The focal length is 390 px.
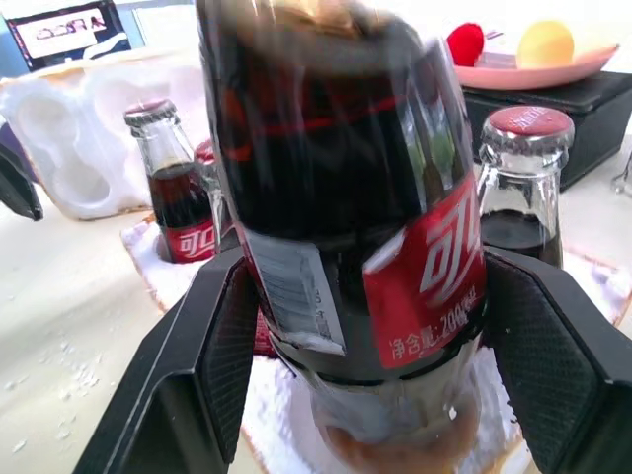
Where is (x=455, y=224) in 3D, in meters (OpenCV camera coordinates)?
(0.025, -0.002, 0.068)

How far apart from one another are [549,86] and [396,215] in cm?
42.3

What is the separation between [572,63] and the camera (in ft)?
1.188

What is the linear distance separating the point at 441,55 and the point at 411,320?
0.046 metres

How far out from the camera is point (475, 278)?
76mm

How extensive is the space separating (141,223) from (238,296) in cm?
23.3

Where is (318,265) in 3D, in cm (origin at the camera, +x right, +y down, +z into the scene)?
(0.1, 0.5, 6.6)

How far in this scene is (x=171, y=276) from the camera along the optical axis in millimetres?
234

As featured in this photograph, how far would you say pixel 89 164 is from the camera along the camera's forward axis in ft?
1.464

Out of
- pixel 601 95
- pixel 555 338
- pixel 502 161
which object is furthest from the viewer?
pixel 601 95

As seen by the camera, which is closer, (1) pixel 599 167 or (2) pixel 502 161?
(2) pixel 502 161

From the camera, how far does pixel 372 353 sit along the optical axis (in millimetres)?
73

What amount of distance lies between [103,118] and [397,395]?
45.0 centimetres

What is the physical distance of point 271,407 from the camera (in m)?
0.155

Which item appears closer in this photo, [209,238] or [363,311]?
[363,311]

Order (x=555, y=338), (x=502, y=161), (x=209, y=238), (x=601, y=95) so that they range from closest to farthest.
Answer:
(x=555, y=338)
(x=502, y=161)
(x=209, y=238)
(x=601, y=95)

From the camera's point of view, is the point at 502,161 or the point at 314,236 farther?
the point at 502,161

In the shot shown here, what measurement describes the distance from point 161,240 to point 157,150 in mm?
67

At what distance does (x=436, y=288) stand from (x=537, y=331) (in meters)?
0.019

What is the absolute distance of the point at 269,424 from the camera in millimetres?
150

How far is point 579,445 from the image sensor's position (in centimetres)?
6.0

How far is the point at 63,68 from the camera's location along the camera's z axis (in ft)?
1.341

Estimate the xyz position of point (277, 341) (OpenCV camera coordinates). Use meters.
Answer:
(-0.007, 0.022, 0.084)
